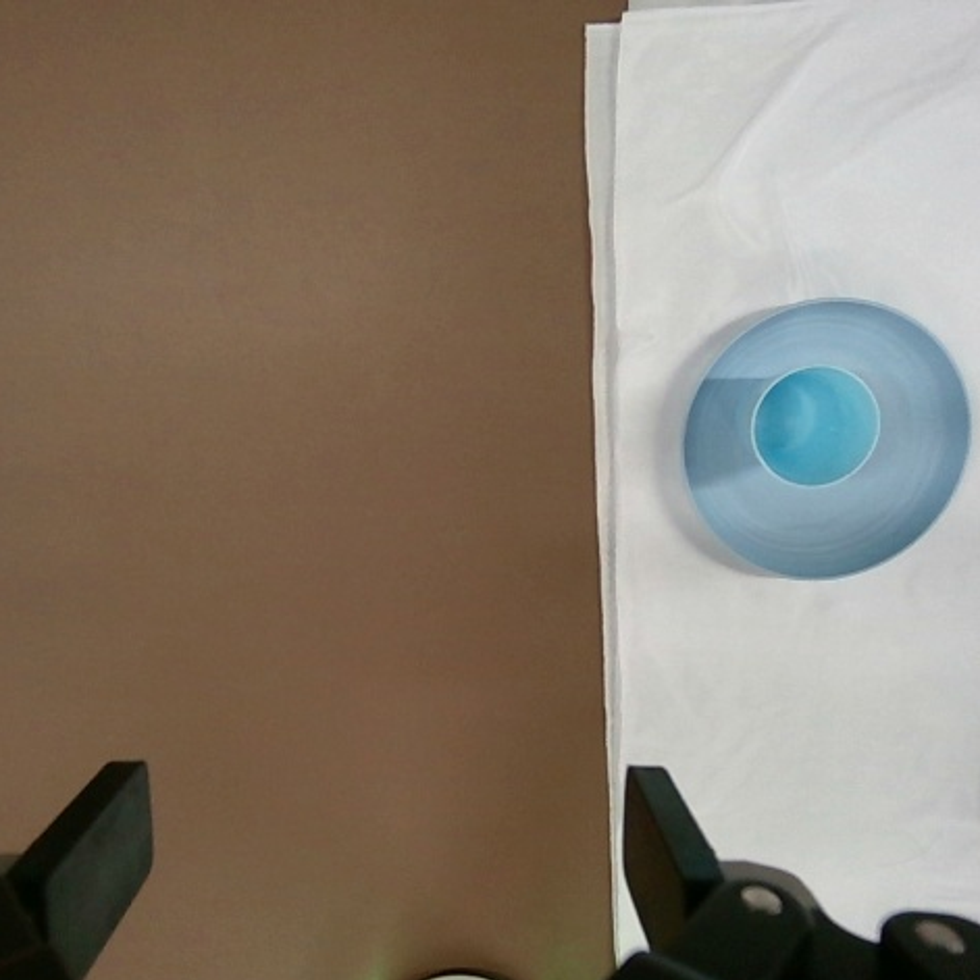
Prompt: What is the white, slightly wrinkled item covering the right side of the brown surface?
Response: It is a white cloth.

Prompt: Teleop here, how wide is the cup located at column 814, row 423 so I can set the jaws? Reply in plain English.
Response: The real-world width of the cup located at column 814, row 423 is close to 85mm.

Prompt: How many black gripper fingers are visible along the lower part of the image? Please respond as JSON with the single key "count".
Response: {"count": 2}

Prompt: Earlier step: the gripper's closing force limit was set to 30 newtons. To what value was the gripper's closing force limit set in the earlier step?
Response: 30 newtons

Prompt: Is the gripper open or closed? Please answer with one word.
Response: Open

